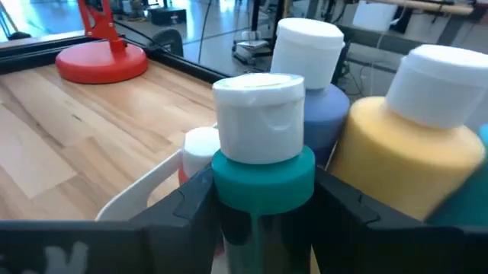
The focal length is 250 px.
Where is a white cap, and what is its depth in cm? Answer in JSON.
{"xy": [439, 84], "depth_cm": 8.4}
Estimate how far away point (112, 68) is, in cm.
40.2
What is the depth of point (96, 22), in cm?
40.6
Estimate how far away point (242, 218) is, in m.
0.076
